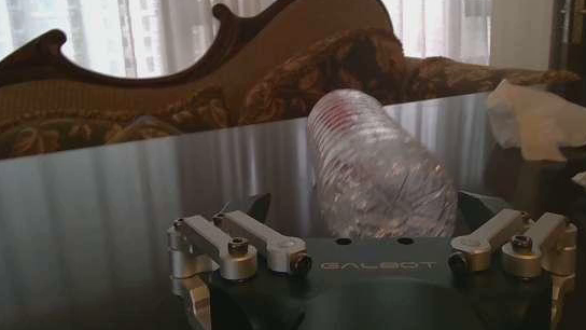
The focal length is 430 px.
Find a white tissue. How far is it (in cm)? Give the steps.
Location: (533, 120)
Edges: (487, 103), (582, 145)
Apparent size = √((582 − 487)² + (145 − 103)²) = 104 px
Real size ≈ 9.0 cm
Depth = focal length × real size / apparent size = 430 × 9.0 / 104 = 37.2 cm
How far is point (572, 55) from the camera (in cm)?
208.6
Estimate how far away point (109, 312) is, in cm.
17.8
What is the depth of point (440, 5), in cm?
290.7
